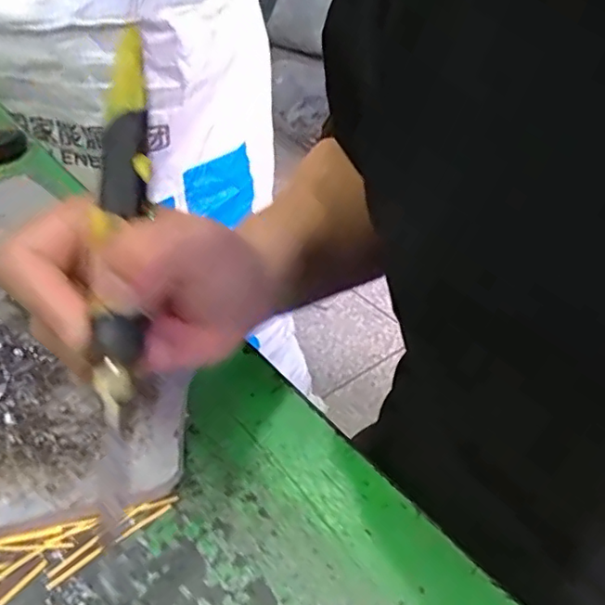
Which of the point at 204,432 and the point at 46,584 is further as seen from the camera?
the point at 204,432

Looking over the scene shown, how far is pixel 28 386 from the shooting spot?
0.914ft

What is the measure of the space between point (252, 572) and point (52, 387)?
129 millimetres

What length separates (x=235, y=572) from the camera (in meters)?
0.226

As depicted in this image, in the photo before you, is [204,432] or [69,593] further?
[204,432]

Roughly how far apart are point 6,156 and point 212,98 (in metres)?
0.242

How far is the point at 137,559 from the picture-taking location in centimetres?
22.8

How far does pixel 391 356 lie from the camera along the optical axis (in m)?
1.285

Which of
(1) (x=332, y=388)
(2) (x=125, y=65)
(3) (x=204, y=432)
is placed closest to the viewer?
(2) (x=125, y=65)

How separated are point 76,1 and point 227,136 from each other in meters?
0.470

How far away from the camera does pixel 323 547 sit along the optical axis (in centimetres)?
23.4

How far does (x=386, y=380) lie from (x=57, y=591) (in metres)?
1.045

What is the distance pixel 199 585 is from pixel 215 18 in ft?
1.829

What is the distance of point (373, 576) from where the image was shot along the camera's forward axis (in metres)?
0.225

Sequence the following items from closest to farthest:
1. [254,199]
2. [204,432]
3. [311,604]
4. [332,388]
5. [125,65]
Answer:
[311,604]
[125,65]
[204,432]
[254,199]
[332,388]

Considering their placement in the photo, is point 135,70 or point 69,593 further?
point 135,70

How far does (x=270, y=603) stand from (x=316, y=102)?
200.0cm

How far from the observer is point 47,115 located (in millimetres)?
582

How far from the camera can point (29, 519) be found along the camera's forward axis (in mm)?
230

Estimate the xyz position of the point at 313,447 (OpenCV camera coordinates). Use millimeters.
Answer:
(5, 65, 269)

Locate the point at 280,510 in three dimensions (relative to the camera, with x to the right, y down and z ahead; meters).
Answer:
(-0.009, 0.086, 0.245)

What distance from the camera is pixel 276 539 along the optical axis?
0.237m

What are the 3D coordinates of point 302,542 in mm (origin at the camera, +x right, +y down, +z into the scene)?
(0, 95, 236)
